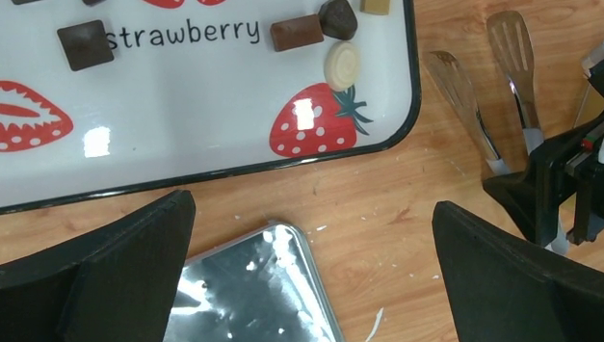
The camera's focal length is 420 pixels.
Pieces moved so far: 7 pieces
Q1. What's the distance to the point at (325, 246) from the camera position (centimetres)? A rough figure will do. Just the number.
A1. 35

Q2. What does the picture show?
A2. A white strawberry-printed tray holding small brown, dark and cream pieces sits on a wooden table, with a shiny metal tin, some forks and dark gripper parts also in view.

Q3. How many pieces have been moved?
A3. 7 pieces

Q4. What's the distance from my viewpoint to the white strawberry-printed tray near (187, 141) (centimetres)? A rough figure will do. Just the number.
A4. 31

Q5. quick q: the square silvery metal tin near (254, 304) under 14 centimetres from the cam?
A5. No.

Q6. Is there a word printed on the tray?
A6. Yes, there is.

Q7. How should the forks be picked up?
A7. Grip them by their handles, keeping clear of the tines.

